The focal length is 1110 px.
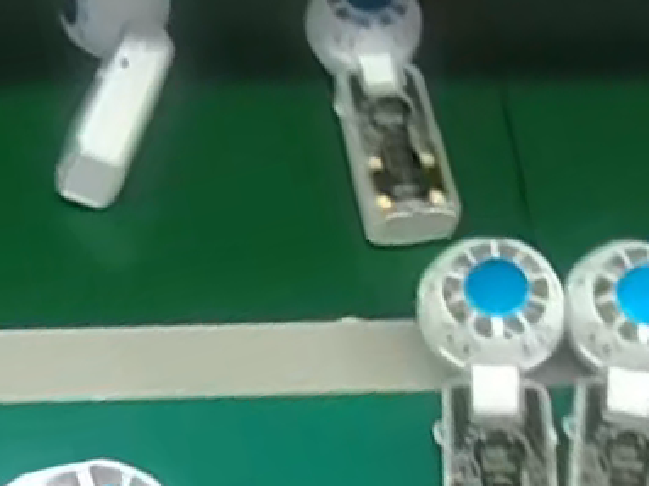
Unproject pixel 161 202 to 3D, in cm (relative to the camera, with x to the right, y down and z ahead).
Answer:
(-10.3, -2.6, 70.1)

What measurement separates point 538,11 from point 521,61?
90mm

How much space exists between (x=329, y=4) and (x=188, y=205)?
166mm

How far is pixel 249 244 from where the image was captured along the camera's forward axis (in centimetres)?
71.2

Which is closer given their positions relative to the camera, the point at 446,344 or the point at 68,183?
the point at 446,344

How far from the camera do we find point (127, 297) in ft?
2.25

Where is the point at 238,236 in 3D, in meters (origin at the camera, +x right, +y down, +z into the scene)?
(-0.056, -0.004, 0.711)

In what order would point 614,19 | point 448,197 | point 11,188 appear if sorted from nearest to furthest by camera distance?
point 448,197 < point 11,188 < point 614,19

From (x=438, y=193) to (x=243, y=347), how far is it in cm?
12.7

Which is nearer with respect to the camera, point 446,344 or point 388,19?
point 446,344

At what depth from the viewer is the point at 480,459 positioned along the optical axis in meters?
0.46

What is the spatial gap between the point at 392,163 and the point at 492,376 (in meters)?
0.14

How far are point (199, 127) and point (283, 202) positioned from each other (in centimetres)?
7.3

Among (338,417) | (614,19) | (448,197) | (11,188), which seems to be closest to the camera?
(338,417)

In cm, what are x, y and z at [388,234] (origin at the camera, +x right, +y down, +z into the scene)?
(3.3, -0.4, 56.4)

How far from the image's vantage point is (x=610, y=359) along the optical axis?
0.49 metres

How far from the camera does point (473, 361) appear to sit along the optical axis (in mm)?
478

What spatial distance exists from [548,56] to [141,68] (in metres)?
1.18

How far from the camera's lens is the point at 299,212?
0.73m

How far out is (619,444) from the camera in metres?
0.47

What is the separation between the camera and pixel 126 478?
295 mm

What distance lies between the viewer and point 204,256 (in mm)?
702
